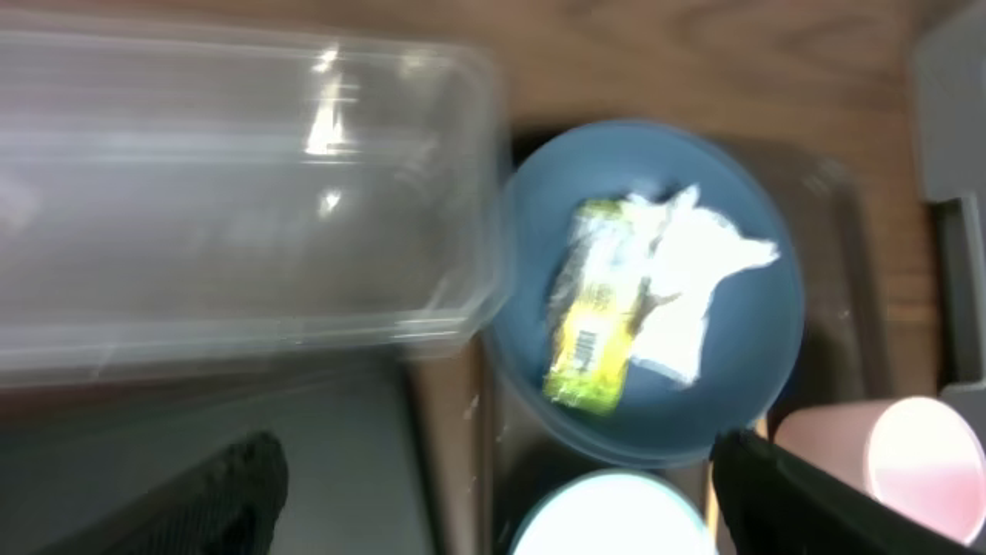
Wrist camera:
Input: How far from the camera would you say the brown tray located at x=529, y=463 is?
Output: 30.3 cm
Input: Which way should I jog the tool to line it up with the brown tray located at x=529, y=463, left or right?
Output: right
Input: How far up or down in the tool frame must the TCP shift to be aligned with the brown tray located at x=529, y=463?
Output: down by 16.1 cm
